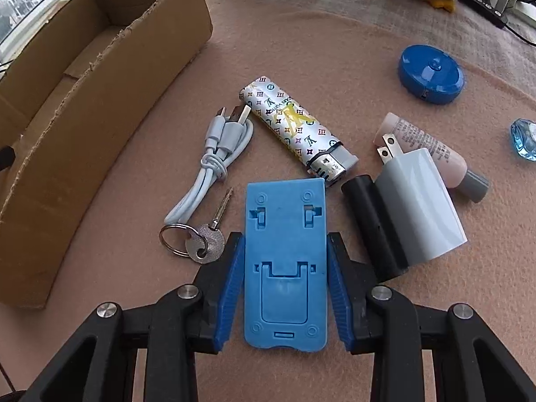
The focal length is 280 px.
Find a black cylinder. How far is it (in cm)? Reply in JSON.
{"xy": [365, 216], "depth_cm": 12.2}
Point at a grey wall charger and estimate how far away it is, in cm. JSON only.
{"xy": [417, 212], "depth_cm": 10.2}
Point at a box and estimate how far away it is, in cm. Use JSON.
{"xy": [104, 73], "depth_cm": 11.9}
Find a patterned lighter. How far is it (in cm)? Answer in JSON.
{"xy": [296, 131], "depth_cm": 14.8}
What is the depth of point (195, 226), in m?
0.140
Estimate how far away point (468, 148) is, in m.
0.148
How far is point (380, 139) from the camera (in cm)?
14.0
